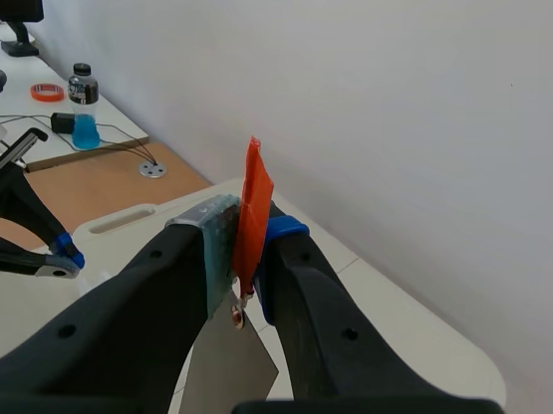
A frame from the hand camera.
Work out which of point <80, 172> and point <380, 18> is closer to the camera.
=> Point <380, 18>
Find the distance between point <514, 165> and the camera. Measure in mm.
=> 583 mm
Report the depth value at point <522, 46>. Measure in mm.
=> 525 mm
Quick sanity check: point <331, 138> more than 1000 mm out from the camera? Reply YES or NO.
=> NO
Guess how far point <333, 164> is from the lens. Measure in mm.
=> 809 mm
